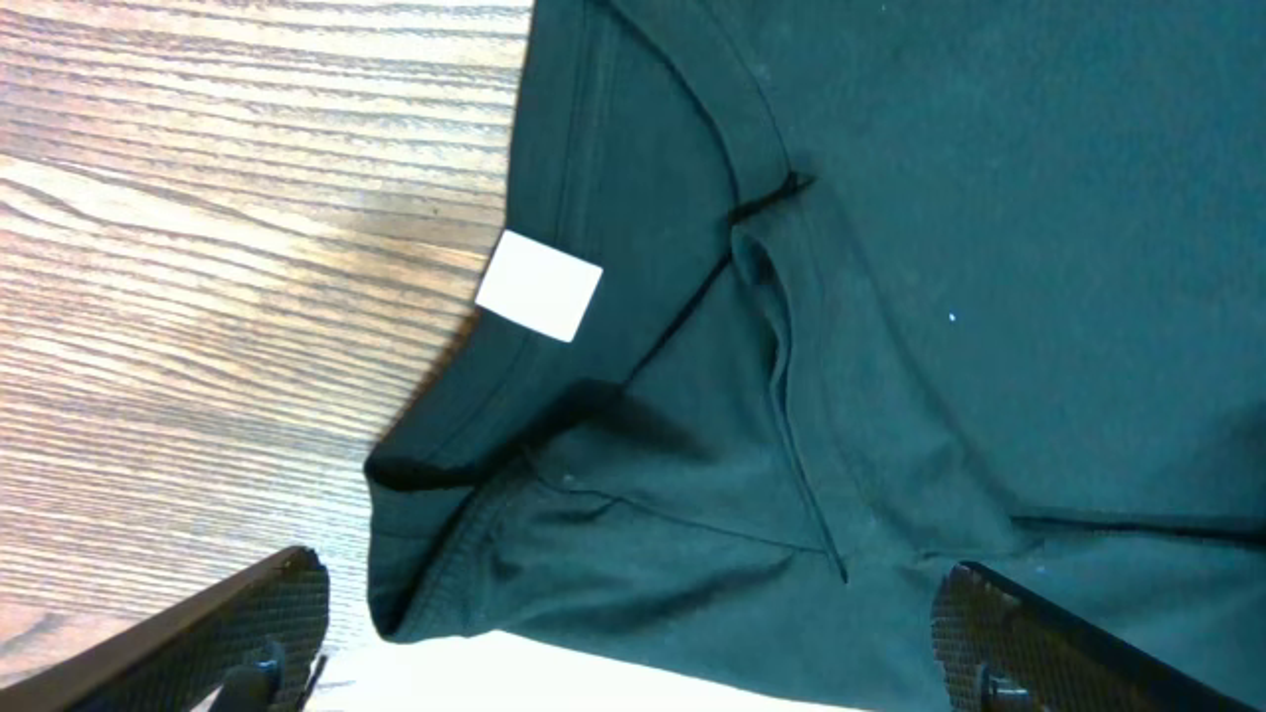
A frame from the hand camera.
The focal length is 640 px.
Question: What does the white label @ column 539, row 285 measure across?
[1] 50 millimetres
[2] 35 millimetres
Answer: 2

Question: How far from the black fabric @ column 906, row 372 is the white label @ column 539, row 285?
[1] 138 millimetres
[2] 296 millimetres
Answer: 1

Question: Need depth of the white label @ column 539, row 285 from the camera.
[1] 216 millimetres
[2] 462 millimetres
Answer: 1

